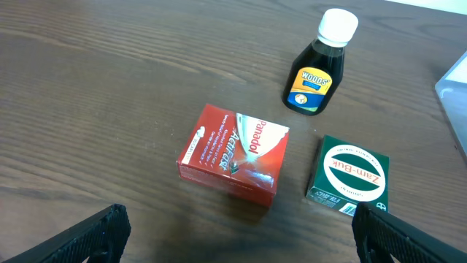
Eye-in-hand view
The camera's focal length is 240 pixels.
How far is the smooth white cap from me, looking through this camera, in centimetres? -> 20.3
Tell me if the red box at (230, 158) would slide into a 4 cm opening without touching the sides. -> no
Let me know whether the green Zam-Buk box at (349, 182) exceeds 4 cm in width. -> yes
